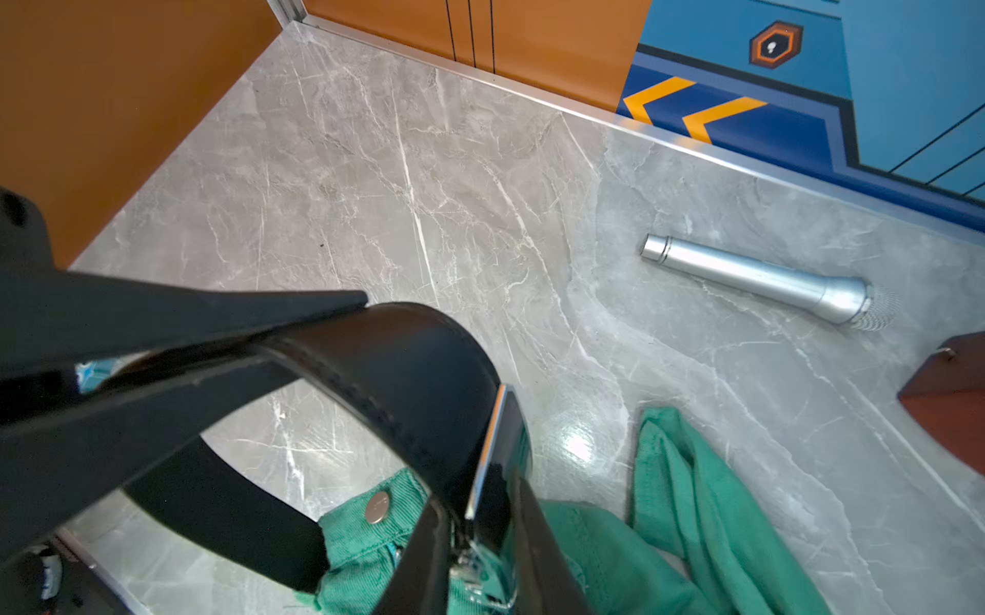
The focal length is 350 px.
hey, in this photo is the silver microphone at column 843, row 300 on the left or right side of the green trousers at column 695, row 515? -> right
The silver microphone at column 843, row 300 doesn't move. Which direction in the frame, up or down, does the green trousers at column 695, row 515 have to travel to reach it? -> up
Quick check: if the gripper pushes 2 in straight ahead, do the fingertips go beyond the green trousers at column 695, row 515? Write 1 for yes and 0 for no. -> 0
